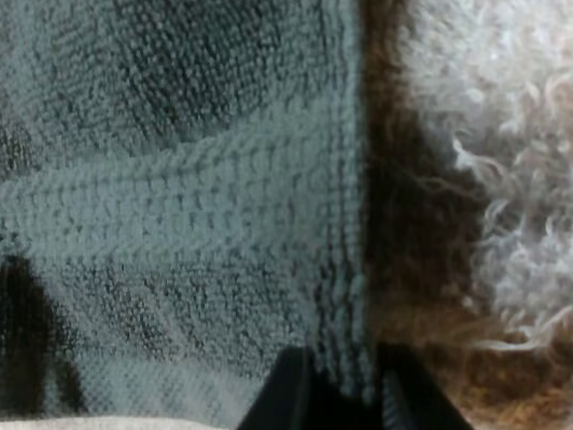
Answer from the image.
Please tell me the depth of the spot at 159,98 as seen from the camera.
5.4 inches, roughly.

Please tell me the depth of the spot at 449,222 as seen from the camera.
4.3 inches, roughly.

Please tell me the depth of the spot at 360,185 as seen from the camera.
4.2 inches, roughly.

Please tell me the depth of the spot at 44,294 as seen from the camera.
7.4 inches, roughly.

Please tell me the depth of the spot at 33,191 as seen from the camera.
7.1 inches, roughly.

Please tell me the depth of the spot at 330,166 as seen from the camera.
4.3 inches, roughly.

